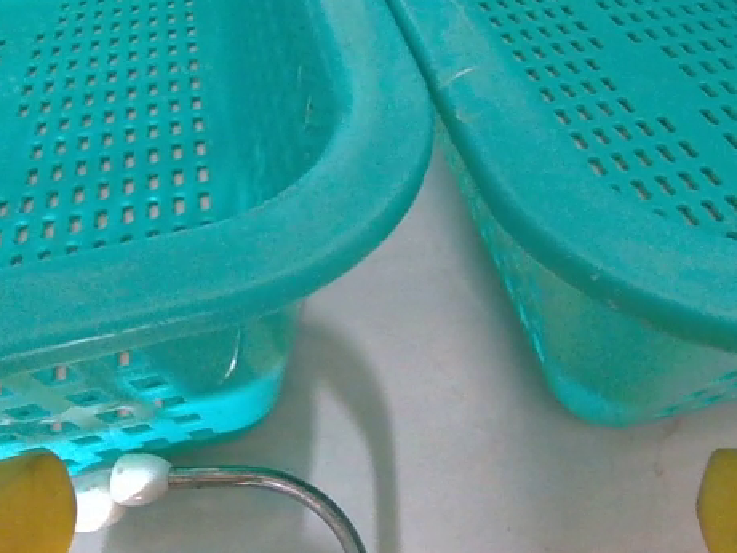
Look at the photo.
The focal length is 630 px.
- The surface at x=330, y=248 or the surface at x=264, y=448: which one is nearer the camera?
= surface at x=330, y=248
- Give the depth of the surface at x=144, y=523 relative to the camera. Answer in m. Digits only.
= 0.151
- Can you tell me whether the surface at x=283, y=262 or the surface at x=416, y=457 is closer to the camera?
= surface at x=283, y=262
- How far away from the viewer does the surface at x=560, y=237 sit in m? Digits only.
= 0.069
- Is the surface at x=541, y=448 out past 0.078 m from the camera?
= yes
